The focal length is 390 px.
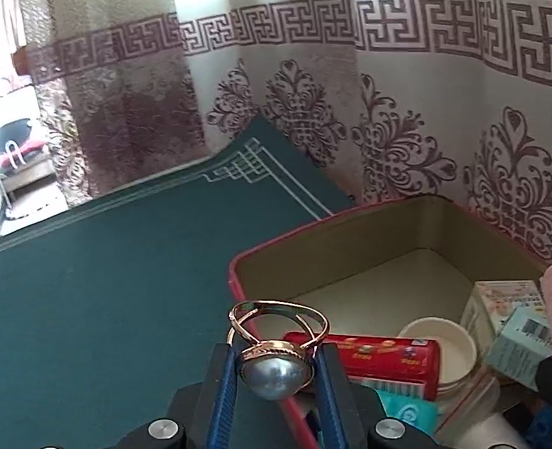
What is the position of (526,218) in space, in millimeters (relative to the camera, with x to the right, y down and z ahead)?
(158, -7, 207)

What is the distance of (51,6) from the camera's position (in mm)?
362

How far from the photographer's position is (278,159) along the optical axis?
0.470m

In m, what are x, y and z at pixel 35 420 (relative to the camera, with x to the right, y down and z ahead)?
(-0.172, 0.135, 0.209)

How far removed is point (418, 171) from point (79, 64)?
1.333 feet

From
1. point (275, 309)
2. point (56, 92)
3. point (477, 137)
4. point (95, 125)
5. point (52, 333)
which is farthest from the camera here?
point (95, 125)

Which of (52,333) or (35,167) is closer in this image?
(52,333)

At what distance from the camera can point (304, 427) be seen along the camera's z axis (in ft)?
0.470

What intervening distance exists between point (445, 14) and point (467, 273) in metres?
0.198

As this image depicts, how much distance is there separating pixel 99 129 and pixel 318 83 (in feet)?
0.938

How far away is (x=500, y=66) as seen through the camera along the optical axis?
179 mm

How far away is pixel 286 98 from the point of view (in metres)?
0.442

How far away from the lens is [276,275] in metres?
0.268

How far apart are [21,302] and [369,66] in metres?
0.383

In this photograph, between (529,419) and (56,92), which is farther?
(56,92)

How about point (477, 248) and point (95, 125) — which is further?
point (95, 125)

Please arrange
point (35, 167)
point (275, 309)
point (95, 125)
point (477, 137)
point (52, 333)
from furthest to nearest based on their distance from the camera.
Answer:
point (35, 167)
point (95, 125)
point (52, 333)
point (477, 137)
point (275, 309)

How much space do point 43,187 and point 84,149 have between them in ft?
9.903

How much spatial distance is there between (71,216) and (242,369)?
16.65 inches

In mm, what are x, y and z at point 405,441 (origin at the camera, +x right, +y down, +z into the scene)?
(28, 45, 69)

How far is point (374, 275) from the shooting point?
0.299m

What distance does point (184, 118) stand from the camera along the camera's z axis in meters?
0.513

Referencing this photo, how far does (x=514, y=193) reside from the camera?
0.688ft
